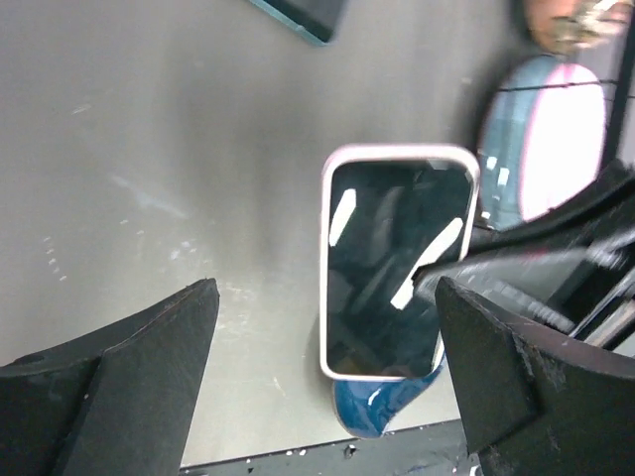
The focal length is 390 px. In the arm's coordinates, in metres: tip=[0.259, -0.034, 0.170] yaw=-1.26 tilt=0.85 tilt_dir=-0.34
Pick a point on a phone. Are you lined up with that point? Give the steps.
Phone: pixel (314, 19)
Going straight down, the gripper lands at: (201, 223)
Gap right in the picture ~ 0.088 m
Gap up in the picture ~ 0.144 m
Picture right, in the arm's axes = (cos(yaw), sin(yaw)) = (cos(-1.26), sin(-1.26)) = (0.306, -0.952)
Picture up, in the arm's axes = (-sin(yaw), cos(yaw)) = (0.952, 0.306)
Move = gap right * picture right + gap up * picture up = 0.088 * (0.306, -0.952) + 0.144 * (0.952, 0.306) = (0.164, -0.040) m
Goal = tip + move = (0.259, -0.034) + (0.164, -0.040) = (0.423, -0.074) m
Distance to move = sqrt(0.164**2 + (-0.040)**2) = 0.169 m
Lined up (within 0.02 m)? 0.169 >= 0.02, so no
